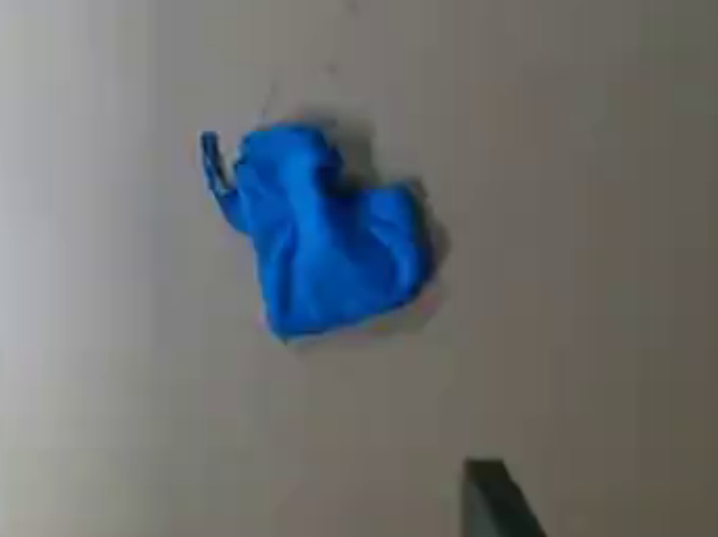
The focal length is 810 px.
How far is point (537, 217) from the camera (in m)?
0.553
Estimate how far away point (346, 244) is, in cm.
53.2
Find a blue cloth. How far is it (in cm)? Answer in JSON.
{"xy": [342, 254], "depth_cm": 53.1}
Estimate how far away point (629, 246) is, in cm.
55.1
